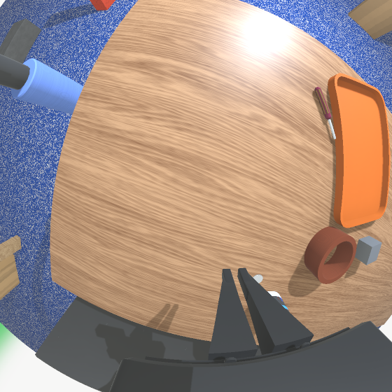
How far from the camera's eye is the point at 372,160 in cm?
23.4

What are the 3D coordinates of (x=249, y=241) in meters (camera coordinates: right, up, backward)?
(0.083, -0.070, -0.263)

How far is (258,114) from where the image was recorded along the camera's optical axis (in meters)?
0.226

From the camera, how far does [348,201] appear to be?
0.821ft

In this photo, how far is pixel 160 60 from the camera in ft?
0.681

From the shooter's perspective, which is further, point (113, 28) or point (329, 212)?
point (113, 28)

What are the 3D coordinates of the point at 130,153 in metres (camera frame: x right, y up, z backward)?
(-0.090, 0.059, -0.236)

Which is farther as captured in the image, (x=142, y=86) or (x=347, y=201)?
(x=347, y=201)

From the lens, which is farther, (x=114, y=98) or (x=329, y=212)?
(x=329, y=212)

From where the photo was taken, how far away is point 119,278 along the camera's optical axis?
0.277 metres

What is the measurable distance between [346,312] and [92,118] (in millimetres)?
777

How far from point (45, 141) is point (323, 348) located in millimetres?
1418

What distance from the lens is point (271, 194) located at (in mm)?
249

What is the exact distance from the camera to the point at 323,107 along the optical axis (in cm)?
21.3

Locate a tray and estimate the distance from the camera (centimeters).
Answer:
(359, 150), 23.1 centimeters

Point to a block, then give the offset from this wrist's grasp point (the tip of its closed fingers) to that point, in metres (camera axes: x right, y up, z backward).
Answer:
(367, 250), offset (0.325, -0.048, -0.099)

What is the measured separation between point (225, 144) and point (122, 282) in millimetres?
288

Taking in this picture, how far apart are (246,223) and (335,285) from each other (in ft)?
1.001

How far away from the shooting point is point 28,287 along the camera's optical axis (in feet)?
3.733

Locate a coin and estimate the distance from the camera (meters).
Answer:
(258, 278), 0.276 meters

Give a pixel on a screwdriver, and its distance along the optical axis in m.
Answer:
(324, 108), 0.212 m
